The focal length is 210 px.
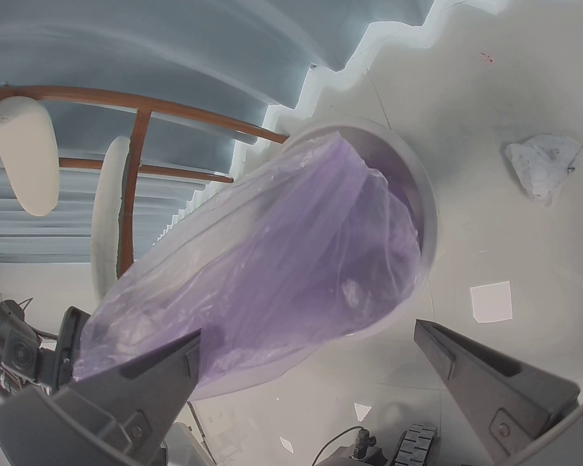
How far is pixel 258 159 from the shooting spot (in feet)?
2.343

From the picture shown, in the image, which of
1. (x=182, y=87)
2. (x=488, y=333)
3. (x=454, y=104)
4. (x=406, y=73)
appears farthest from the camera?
(x=182, y=87)

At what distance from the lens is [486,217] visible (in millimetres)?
246

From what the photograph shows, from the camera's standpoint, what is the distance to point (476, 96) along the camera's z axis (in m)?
0.239

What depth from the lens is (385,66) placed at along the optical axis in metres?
0.368

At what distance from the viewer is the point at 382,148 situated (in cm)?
15.7

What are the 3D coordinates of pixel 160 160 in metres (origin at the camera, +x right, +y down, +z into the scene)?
(-0.453, -0.242, 0.636)

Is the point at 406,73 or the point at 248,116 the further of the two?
the point at 248,116

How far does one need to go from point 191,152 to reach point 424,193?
2.493 ft

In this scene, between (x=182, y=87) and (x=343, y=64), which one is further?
(x=182, y=87)

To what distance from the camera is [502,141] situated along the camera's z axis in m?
0.218

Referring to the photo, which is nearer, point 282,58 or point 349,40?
point 349,40

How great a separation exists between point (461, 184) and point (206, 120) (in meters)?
0.539

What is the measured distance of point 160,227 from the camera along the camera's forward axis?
1.554 meters

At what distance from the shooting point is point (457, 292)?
0.913 ft

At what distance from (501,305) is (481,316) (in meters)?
0.039

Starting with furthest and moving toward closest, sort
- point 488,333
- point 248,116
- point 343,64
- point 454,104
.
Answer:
point 248,116 > point 343,64 > point 454,104 > point 488,333

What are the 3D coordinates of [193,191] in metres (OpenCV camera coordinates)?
(-0.522, -0.214, 1.050)

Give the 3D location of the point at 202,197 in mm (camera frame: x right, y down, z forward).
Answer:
(-466, -180, 1052)

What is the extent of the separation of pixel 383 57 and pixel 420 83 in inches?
5.25

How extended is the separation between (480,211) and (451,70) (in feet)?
0.945

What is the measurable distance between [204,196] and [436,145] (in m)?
1.013

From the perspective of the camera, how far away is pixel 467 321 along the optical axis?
26.1 centimetres
